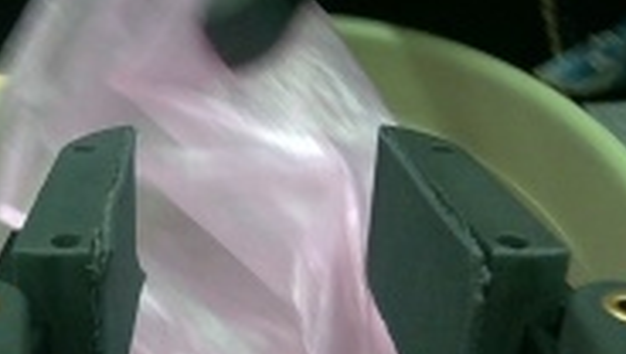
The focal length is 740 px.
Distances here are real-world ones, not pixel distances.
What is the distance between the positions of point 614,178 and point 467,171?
0.12 meters

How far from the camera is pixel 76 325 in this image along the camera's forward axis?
0.08 m

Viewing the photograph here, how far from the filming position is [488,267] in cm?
8.2

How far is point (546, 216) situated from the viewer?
0.23 metres

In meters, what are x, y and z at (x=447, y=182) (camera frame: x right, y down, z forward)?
(0.017, 0.001, 0.098)

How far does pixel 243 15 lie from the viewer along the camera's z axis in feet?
0.53

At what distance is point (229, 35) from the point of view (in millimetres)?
164

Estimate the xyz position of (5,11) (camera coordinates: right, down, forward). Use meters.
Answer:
(-0.593, -0.319, 1.353)

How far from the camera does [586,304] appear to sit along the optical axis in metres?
0.08

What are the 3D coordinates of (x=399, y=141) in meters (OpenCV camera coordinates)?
(0.012, -0.005, 0.111)

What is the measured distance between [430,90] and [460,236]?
171 millimetres

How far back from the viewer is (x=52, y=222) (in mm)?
80

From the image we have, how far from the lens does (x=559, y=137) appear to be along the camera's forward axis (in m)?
0.22

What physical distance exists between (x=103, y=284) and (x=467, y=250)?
0.04 metres

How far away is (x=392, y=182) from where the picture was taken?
0.11 meters
